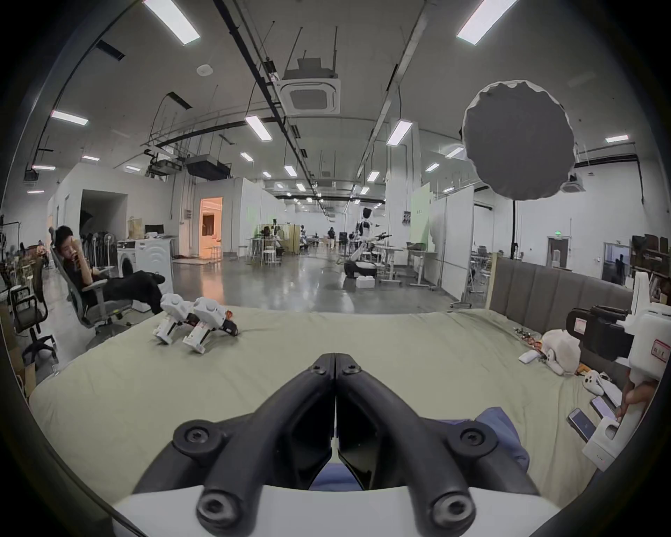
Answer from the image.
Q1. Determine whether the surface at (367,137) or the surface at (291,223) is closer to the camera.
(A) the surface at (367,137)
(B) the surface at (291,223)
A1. A

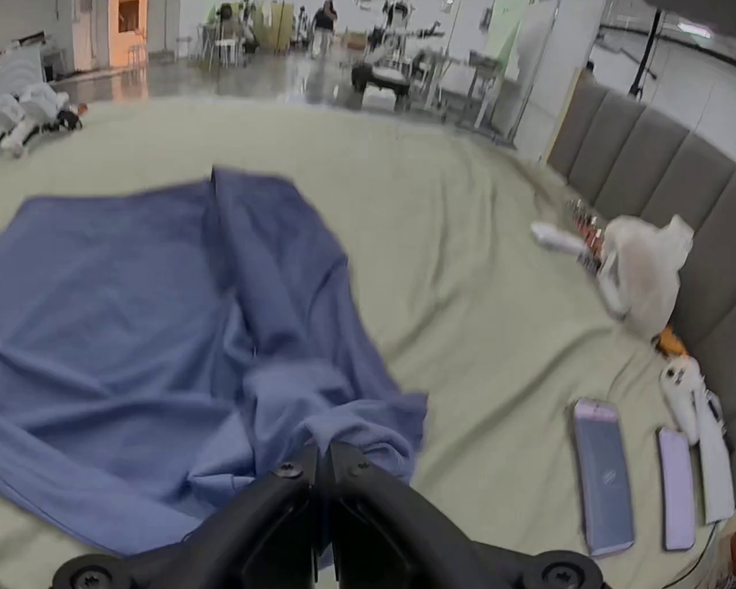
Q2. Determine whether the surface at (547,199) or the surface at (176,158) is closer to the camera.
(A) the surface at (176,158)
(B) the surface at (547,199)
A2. A

